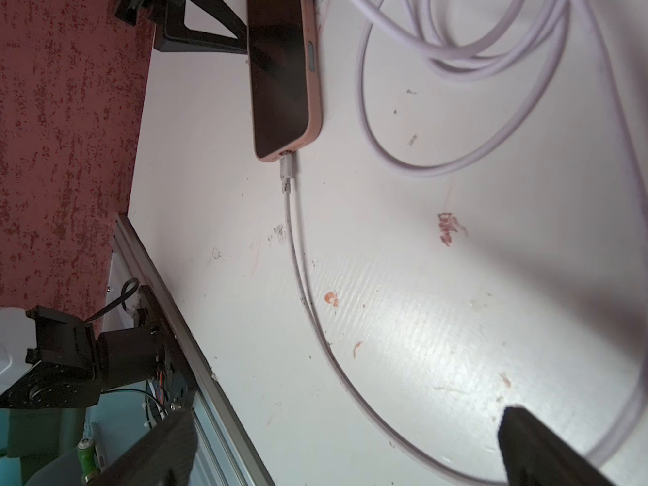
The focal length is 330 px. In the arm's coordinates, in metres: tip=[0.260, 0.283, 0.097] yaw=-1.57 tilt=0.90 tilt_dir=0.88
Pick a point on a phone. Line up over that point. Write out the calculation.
Phone: pixel (278, 69)
Spot straight below the gripper: (470, 366)
Error right in the picture ≈ -0.136 m
Error up in the picture ≈ 0.184 m
Picture right, in the arm's axes = (cos(yaw), sin(yaw)) = (cos(-1.57), sin(-1.57)) = (0.001, -1.000)
Picture up, in the arm's axes = (-sin(yaw), cos(yaw)) = (1.000, 0.001)
Move = error right * picture right + error up * picture up = -0.136 * (0.001, -1.000) + 0.184 * (1.000, 0.001) = (0.184, 0.136) m
Goal = tip + move = (0.260, 0.283) + (0.184, 0.136) = (0.444, 0.419) m
Length of the move = sqrt(0.184^2 + 0.136^2) = 0.229 m
Lined up to begin with (within 0.02 m)? 0.229 >= 0.02, so no
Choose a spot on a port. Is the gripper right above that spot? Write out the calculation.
Port: pixel (284, 152)
Spot straight below the gripper: (470, 366)
Error right in the picture ≈ -0.133 m
Error up in the picture ≈ 0.125 m
Picture right, in the arm's axes = (cos(yaw), sin(yaw)) = (cos(-1.57), sin(-1.57)) = (0.001, -1.000)
Picture up, in the arm's axes = (-sin(yaw), cos(yaw)) = (1.000, 0.001)
Move = error right * picture right + error up * picture up = -0.133 * (0.001, -1.000) + 0.125 * (1.000, 0.001) = (0.125, 0.133) m
Goal = tip + move = (0.260, 0.283) + (0.125, 0.133) = (0.385, 0.416) m
Length of the move = sqrt(0.125^2 + 0.133^2) = 0.183 m
Lined up (within 0.02 m)? 0.183 >= 0.02, so no
